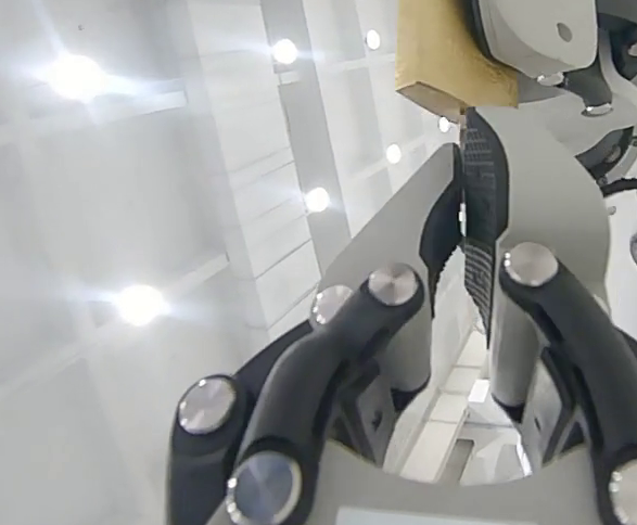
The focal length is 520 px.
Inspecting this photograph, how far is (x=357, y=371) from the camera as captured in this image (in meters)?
0.082

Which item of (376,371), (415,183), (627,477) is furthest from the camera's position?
(415,183)

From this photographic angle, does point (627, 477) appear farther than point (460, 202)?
No

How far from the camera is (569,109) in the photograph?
0.559 ft

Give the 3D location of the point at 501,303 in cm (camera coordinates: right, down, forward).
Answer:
(3.1, 0.7, 8.6)

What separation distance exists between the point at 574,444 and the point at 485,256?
0.136ft

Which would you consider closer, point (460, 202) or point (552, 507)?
point (552, 507)

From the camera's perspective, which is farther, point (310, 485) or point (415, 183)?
point (415, 183)

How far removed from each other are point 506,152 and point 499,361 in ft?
0.129

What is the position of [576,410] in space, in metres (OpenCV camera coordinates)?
(0.036, 0.021, 0.072)

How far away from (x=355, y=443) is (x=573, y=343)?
0.036 meters

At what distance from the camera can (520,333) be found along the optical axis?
3.34 inches

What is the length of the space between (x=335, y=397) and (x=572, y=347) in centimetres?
3.4

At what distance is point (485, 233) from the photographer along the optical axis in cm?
10.4

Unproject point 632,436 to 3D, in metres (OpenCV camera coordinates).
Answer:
(0.038, 0.022, 0.062)

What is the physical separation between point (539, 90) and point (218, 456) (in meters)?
0.147

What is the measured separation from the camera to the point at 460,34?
11.4 centimetres

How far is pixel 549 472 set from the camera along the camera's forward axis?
0.209ft

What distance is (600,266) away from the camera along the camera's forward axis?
91mm

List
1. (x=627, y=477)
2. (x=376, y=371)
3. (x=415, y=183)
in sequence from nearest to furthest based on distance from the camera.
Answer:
1. (x=627, y=477)
2. (x=376, y=371)
3. (x=415, y=183)

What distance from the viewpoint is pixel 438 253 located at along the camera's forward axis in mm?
106

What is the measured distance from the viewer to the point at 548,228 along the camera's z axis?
0.092m

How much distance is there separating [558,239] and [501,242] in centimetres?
1.1
